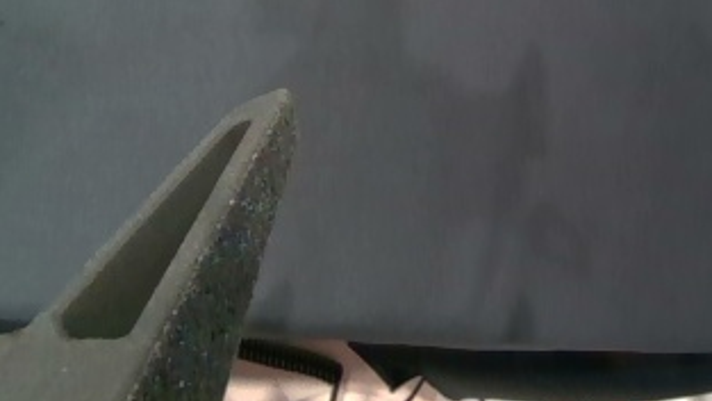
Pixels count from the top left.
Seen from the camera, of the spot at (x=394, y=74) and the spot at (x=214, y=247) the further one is the spot at (x=394, y=74).
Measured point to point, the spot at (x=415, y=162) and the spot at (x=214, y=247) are 0.229 meters apart.
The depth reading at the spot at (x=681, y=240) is 0.327 meters.
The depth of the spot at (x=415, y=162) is 0.321 meters.
